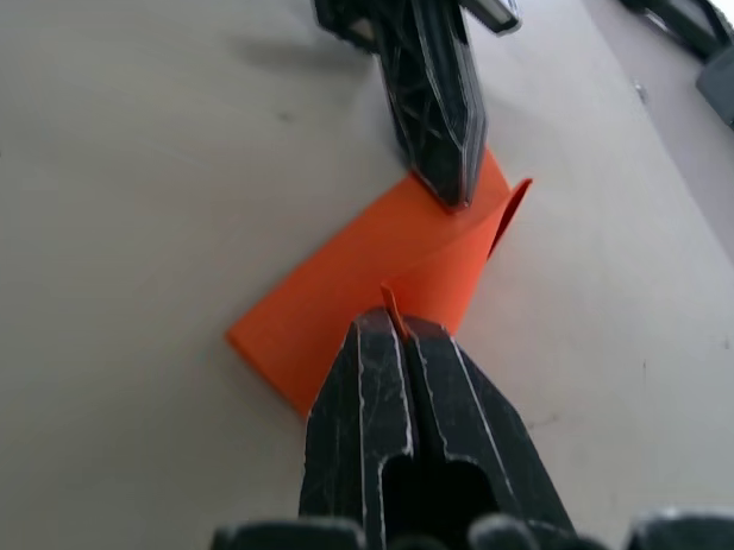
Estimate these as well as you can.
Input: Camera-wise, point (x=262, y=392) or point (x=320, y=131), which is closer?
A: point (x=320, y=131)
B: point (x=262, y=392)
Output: B
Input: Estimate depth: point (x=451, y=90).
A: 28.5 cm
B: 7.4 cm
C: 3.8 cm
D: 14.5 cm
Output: D
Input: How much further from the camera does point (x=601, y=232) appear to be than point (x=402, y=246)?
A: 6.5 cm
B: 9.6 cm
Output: A
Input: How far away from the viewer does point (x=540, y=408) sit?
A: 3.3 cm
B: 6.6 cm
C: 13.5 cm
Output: C
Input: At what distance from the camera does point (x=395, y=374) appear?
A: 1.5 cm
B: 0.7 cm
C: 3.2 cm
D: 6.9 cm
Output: D
